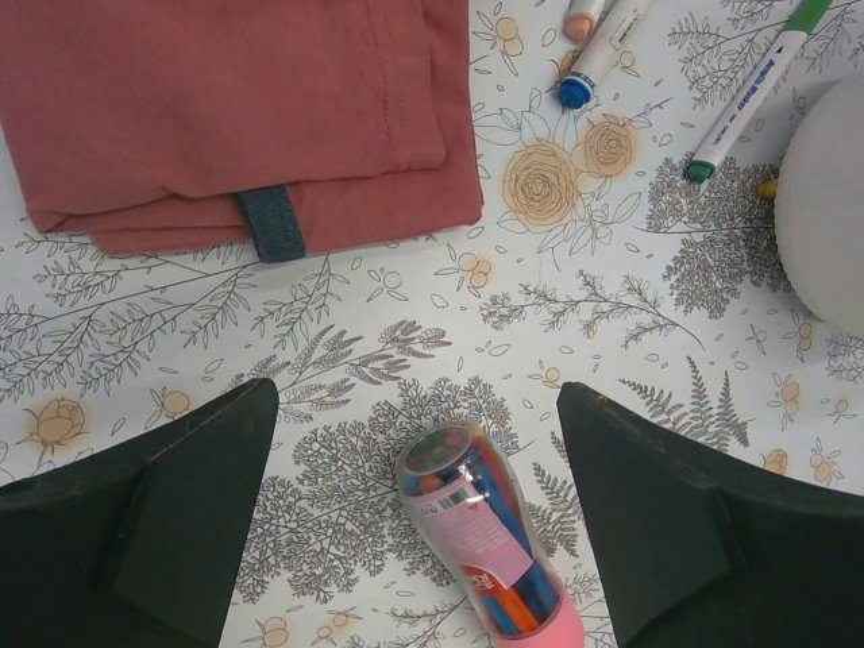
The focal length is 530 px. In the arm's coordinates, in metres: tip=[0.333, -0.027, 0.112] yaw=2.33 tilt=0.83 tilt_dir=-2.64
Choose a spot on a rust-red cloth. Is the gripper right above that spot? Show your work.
Rust-red cloth: pixel (149, 111)
Going straight down, the gripper lands at: (363, 352)
Error right in the picture ~ -0.079 m
Error up in the picture ~ 0.089 m
Picture right, in the arm's axes = (cos(yaw), sin(yaw)) = (cos(2.33), sin(2.33)) = (-0.688, 0.725)
Picture up, in the arm's axes = (-sin(yaw), cos(yaw)) = (-0.725, -0.688)
Move = error right * picture right + error up * picture up = -0.079 * (-0.688, 0.725) + 0.089 * (-0.725, -0.688) = (-0.010, -0.119) m
New position = tip + move = (0.333, -0.027) + (-0.010, -0.119) = (0.323, -0.146) m
Length of the move = sqrt((-0.010)**2 + (-0.119)**2) = 0.119 m
Lined up (within 0.02 m)? 0.119 >= 0.02, so no
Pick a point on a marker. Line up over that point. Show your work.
Marker: pixel (596, 61)
Going straight down, the gripper lands at: (363, 352)
Error right in the picture ~ 0.102 m
Error up in the picture ~ 0.132 m
Picture right, in the arm's axes = (cos(yaw), sin(yaw)) = (cos(2.33), sin(2.33)) = (-0.688, 0.725)
Picture up, in the arm's axes = (-sin(yaw), cos(yaw)) = (-0.725, -0.688)
Move = error right * picture right + error up * picture up = 0.102 * (-0.688, 0.725) + 0.132 * (-0.725, -0.688) = (-0.166, -0.017) m
New position = tip + move = (0.333, -0.027) + (-0.166, -0.017) = (0.167, -0.044) m
Length of the move = sqrt((-0.166)**2 + (-0.017)**2) = 0.167 m
Lined up before moving (within 0.02 m)? 0.167 >= 0.02, so no
